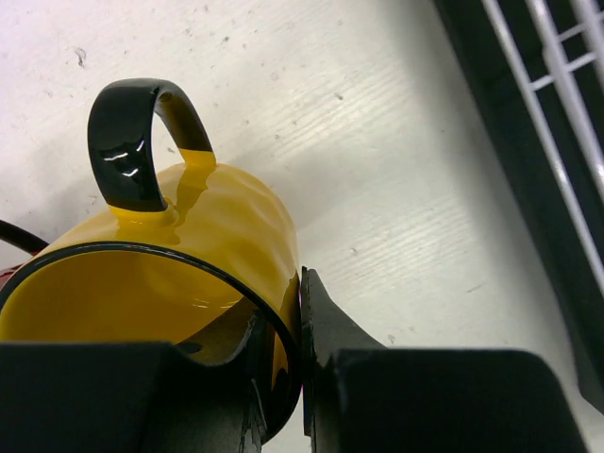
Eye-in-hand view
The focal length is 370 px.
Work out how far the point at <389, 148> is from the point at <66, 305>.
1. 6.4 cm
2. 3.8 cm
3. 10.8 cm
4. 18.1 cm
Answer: 4
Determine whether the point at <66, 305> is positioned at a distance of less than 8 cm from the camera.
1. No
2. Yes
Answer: 1
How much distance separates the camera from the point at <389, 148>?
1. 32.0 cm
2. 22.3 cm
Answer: 2
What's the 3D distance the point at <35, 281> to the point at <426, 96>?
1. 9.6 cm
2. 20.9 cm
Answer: 2
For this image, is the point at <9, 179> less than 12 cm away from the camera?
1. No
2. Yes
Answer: 1
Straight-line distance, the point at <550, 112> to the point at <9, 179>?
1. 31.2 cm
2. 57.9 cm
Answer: 1
